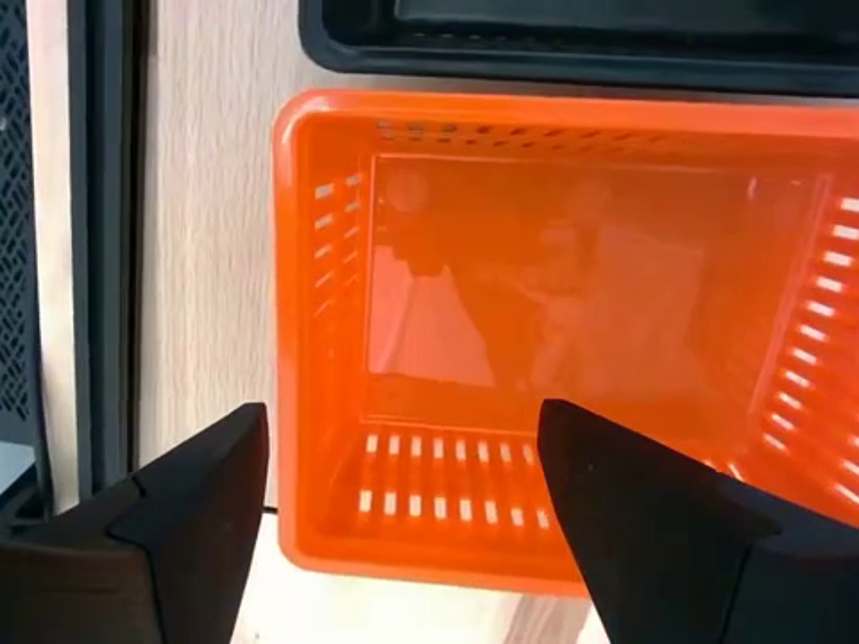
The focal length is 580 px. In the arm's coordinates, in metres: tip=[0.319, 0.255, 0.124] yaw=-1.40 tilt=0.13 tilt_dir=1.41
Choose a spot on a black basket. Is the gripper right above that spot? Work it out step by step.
Black basket: pixel (786, 29)
Spot straight below the gripper: (413, 300)
Gap right in the image: about 0.099 m
Gap up in the image: about 0.082 m
Image right, in the arm's axes = (cos(yaw), sin(yaw)) = (cos(-1.40), sin(-1.40)) = (0.170, -0.985)
Image up, in the arm's axes = (-sin(yaw), cos(yaw)) = (0.985, 0.170)
Move = gap right * image right + gap up * image up = 0.099 * (0.170, -0.985) + 0.082 * (0.985, 0.170) = (0.098, -0.084) m
New position = tip + move = (0.319, 0.255) + (0.098, -0.084) = (0.417, 0.171) m
Length of the move = sqrt(0.098^2 + (-0.084)^2) = 0.129 m
Lined up (within 0.02 m)? 0.129 >= 0.02, so no
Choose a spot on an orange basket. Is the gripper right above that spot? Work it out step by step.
Orange basket: pixel (632, 258)
Spot straight below the gripper: (413, 300)
Gap right in the image: about 0.070 m
Gap up in the image: about 0.016 m
Image right, in the arm's axes = (cos(yaw), sin(yaw)) = (cos(-1.40), sin(-1.40)) = (0.170, -0.985)
Image up, in the arm's axes = (-sin(yaw), cos(yaw)) = (0.985, 0.170)
Move = gap right * image right + gap up * image up = 0.070 * (0.170, -0.985) + 0.016 * (0.985, 0.170) = (0.028, -0.066) m
New position = tip + move = (0.319, 0.255) + (0.028, -0.066) = (0.347, 0.189) m
Length of the move = sqrt(0.028^2 + (-0.066)^2) = 0.072 m
Lined up (within 0.02 m)? 0.072 >= 0.02, so no
